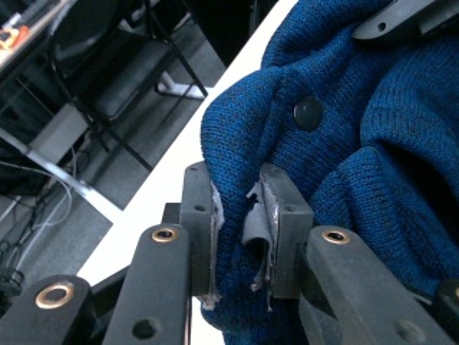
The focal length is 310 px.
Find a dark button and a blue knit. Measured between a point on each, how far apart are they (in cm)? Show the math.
Dark button: pixel (309, 112), depth ≈ 10.7 cm
Blue knit: pixel (390, 144), depth ≈ 10.6 cm
Difference across the image ≈ 3.0 cm
Depth difference = 10.7 − 10.6 = 0.1 cm
Total distance = √(difference across the image² + depth difference²) = √(3.0² + 0.1²) = 3.0 cm
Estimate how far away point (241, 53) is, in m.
0.467
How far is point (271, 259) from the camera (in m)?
0.078
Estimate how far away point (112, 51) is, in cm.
129.9
